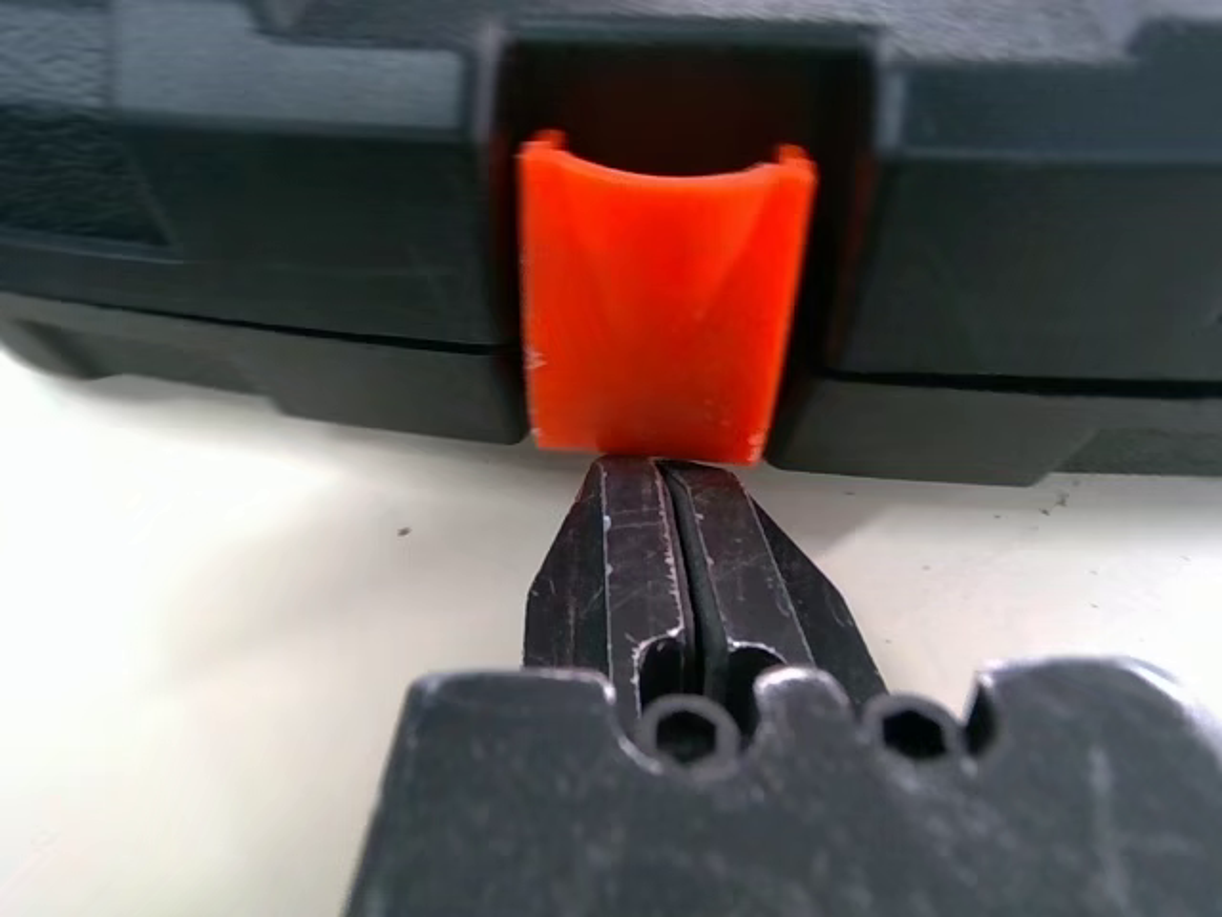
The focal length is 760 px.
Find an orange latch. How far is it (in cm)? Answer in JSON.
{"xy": [661, 298], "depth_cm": 7.2}
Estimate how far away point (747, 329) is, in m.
0.074
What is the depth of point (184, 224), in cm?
7.6
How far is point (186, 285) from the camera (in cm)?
8.3
